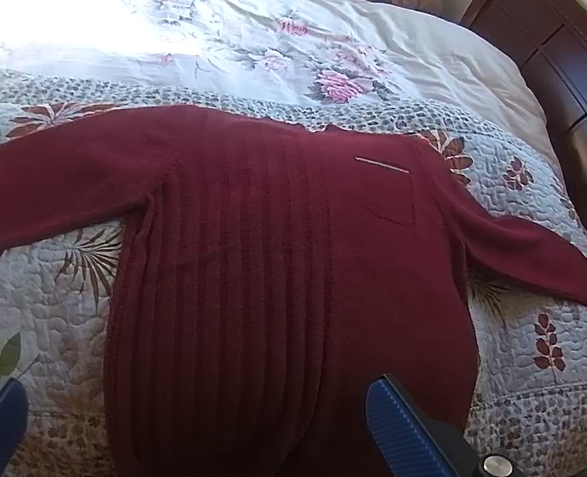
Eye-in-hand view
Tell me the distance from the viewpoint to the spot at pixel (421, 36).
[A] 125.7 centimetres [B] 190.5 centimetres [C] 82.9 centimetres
A
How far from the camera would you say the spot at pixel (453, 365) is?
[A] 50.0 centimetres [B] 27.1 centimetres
A
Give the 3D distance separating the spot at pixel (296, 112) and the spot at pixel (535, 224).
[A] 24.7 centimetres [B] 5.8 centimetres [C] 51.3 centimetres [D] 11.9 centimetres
C
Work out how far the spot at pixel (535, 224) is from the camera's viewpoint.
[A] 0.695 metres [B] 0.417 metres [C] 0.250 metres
A
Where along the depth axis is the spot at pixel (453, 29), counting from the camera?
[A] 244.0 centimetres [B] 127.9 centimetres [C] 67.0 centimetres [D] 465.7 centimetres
B
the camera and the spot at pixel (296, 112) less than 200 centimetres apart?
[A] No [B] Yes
B
